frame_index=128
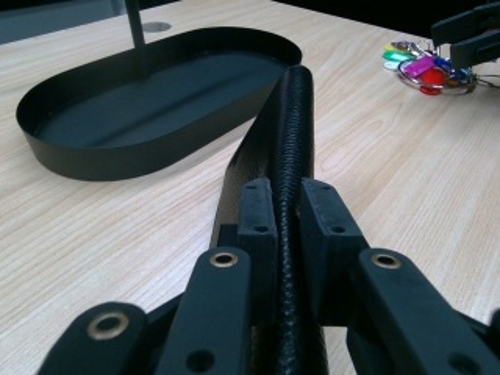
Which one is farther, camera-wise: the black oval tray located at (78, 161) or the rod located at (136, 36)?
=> The rod.
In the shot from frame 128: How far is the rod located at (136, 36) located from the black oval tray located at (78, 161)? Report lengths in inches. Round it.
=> 7 inches.
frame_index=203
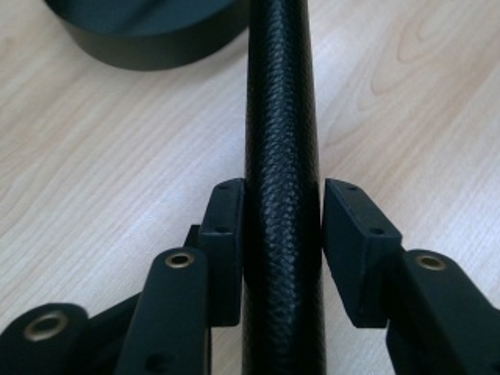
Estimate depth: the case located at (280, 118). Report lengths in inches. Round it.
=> 4 inches.
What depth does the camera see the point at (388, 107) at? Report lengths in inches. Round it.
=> 8 inches.
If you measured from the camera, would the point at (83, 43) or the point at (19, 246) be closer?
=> The point at (19, 246).
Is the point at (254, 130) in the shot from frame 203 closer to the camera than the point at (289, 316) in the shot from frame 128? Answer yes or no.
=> No.
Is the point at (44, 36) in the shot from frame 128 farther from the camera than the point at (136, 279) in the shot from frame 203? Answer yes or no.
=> Yes.
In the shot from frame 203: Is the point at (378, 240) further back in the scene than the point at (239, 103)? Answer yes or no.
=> No.
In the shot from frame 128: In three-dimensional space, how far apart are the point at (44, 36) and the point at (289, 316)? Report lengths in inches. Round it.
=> 22 inches.
